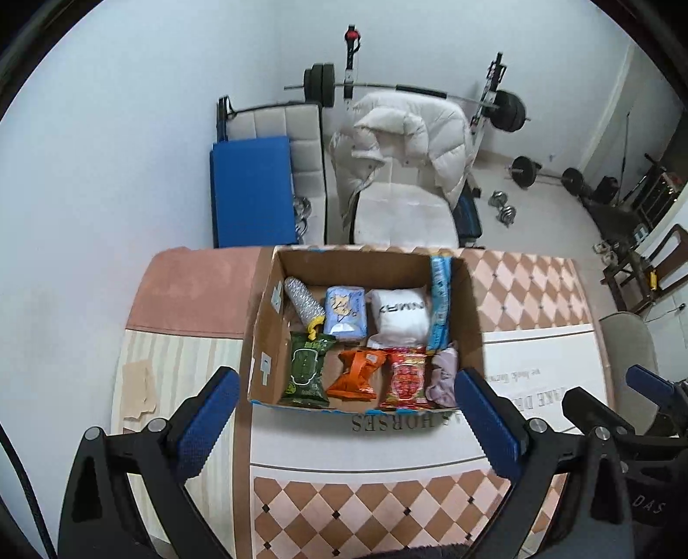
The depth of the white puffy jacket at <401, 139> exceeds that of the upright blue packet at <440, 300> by 57 cm.
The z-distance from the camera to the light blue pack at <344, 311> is 46 cm.
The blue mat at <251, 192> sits 88 cm from the camera.
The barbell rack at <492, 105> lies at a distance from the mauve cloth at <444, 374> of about 189 cm.
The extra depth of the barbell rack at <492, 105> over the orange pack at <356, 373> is 95 cm.
